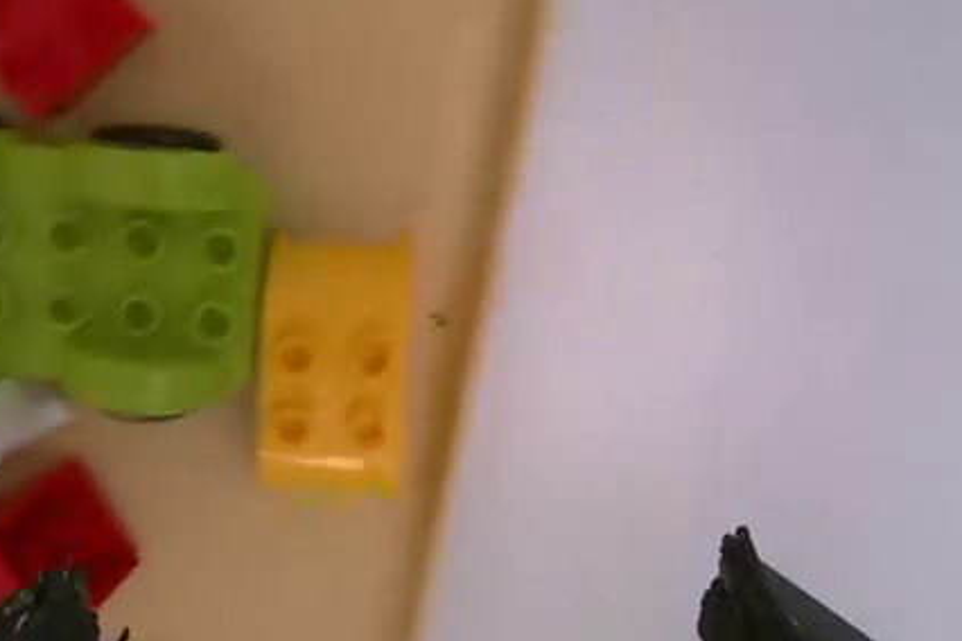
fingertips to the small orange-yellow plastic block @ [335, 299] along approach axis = 10.1 centimetres
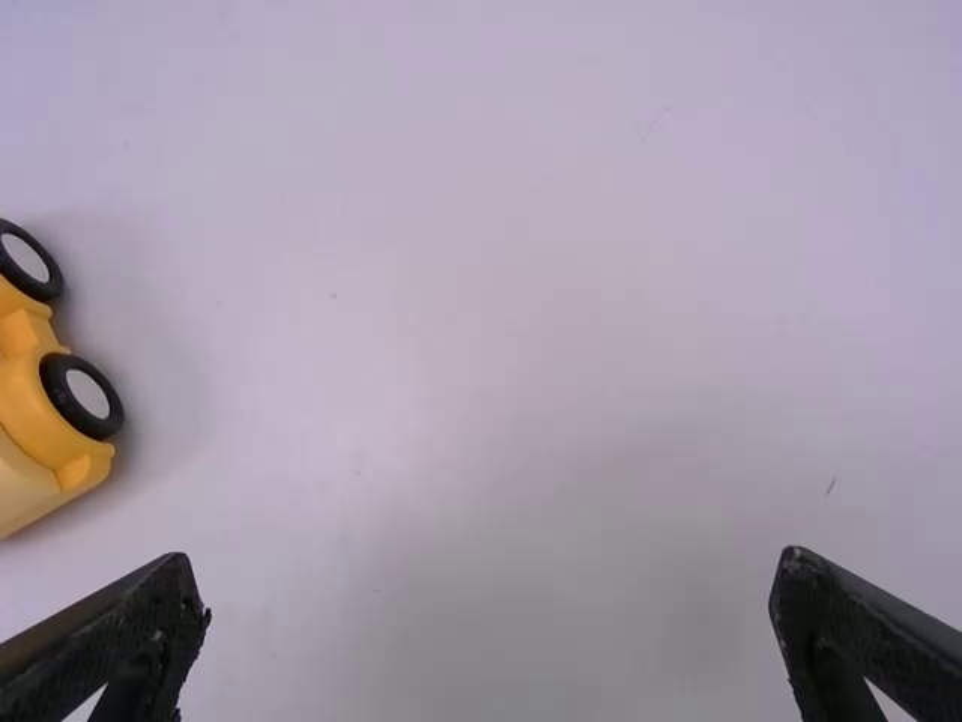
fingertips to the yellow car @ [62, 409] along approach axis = 6.1 centimetres
